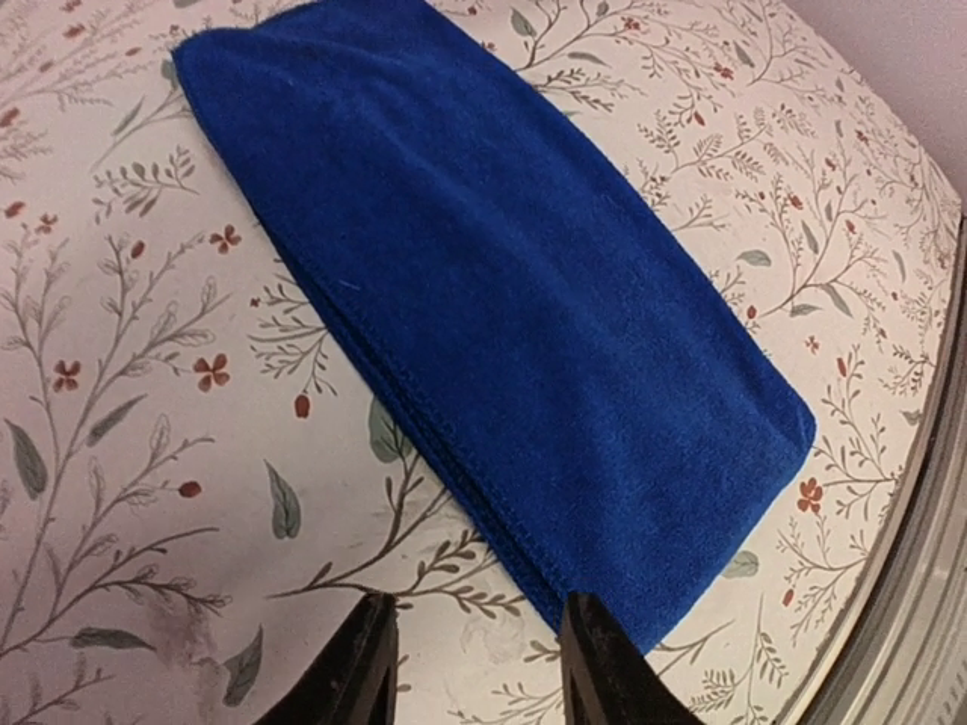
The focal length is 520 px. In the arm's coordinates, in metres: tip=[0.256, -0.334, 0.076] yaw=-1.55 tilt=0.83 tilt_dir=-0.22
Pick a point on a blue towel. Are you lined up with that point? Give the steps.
Blue towel: at (522, 313)
Where the gripper would land if lowered straight down: (427, 585)
Offset right in the picture ≈ 0.032 m
Offset up in the picture ≈ 0.097 m
Picture right, in the arm's axes = (cos(yaw), sin(yaw)) = (cos(-1.55), sin(-1.55)) = (0.021, -1.000)
Picture up, in the arm's axes = (-sin(yaw), cos(yaw)) = (1.000, 0.021)
Move = offset right * picture right + offset up * picture up = 0.032 * (0.021, -1.000) + 0.097 * (1.000, 0.021) = (0.098, -0.030) m
Goal = tip + move = (0.256, -0.334) + (0.098, -0.030) = (0.354, -0.364) m
Distance to move = sqrt(0.098^2 + (-0.030)^2) = 0.102 m
Lined up (within 0.02 m)? 0.102 >= 0.02, so no
